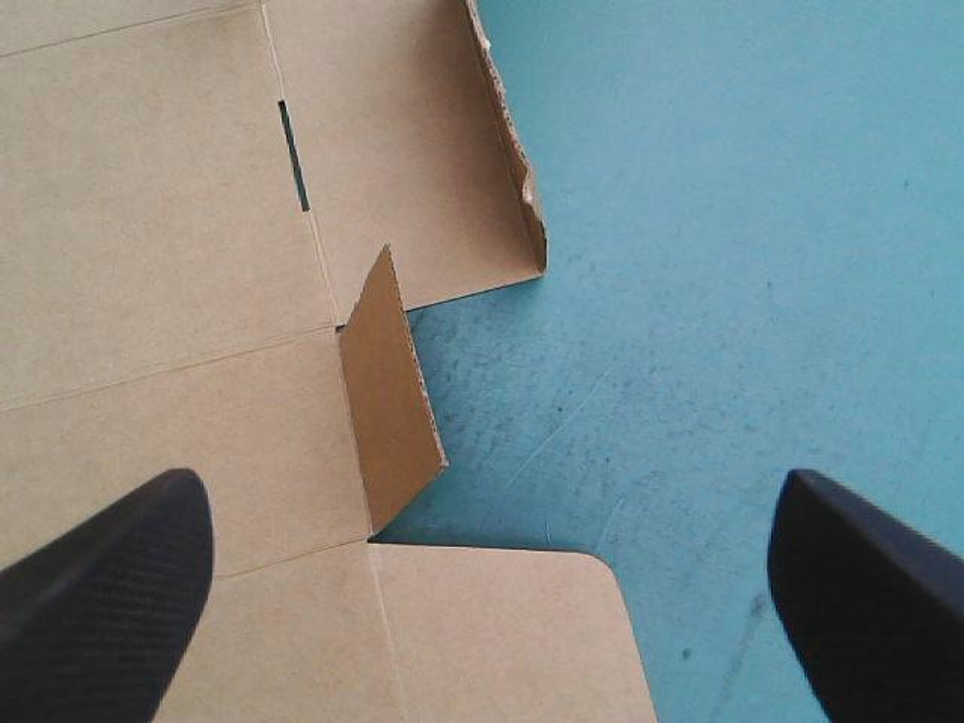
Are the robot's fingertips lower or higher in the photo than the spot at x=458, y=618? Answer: Higher.
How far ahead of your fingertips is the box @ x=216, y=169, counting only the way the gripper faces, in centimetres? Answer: Approx. 27.1 cm.
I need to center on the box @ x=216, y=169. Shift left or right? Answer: Left.
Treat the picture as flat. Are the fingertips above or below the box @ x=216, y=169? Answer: Below.
